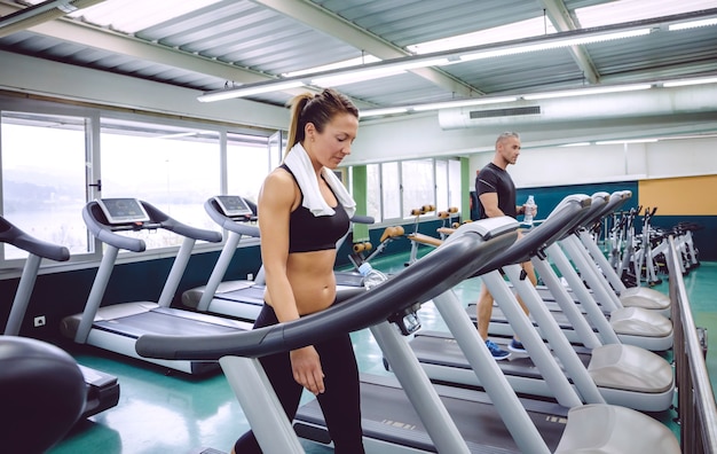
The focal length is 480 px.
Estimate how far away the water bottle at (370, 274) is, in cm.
193.6
